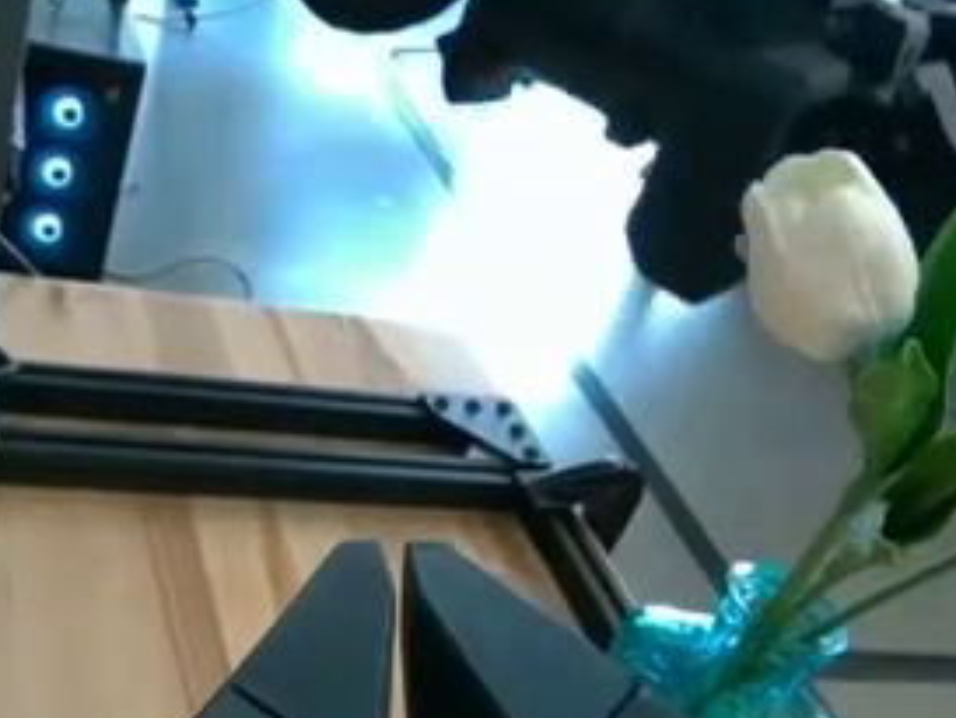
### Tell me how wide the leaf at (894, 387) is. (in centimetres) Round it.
Around 2 cm across.

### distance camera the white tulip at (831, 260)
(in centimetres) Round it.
Roughly 23 cm from the viewpoint.

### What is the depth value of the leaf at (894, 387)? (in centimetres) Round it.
25 cm or so.

